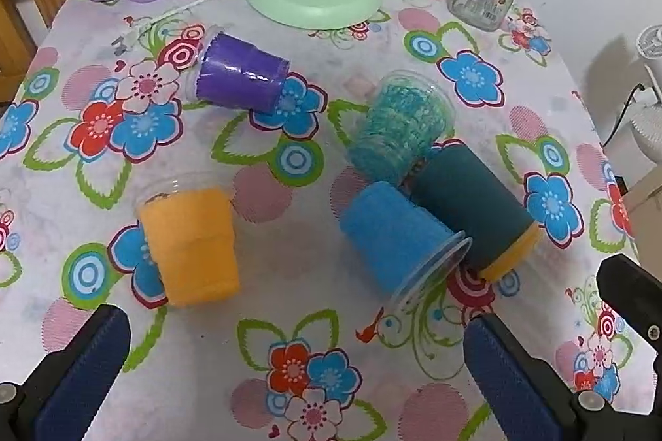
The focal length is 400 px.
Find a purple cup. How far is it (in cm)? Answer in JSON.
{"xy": [241, 71], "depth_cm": 33.2}
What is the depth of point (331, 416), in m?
0.258
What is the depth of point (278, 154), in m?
0.357
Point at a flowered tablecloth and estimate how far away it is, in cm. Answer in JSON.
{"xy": [311, 398], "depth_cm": 26.4}
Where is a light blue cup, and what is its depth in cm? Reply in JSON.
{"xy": [398, 237], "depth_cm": 26.2}
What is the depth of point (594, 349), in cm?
27.8
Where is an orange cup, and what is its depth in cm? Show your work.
Position in the image: (191, 244)
Endpoints: (149, 251), (234, 229)
Apparent size = √((234 − 149)² + (251 − 229)²) = 88 px
Real size ≈ 6.1 cm
Distance from the camera = focal length × real size ÷ apparent size = 400 × 6.1 ÷ 88 = 27.7 cm
